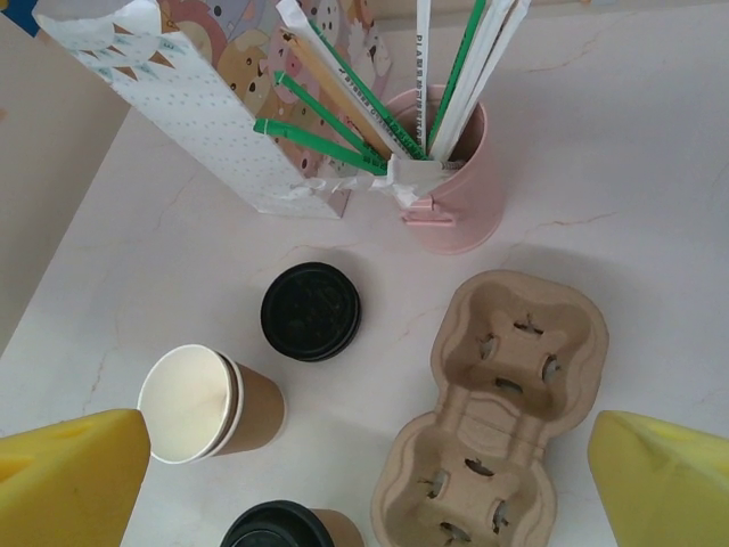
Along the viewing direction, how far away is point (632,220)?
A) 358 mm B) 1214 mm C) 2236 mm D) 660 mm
A
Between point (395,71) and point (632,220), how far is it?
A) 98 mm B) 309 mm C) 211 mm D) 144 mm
B
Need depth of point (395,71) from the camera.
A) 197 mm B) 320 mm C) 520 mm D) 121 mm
C
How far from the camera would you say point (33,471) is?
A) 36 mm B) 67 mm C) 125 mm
B
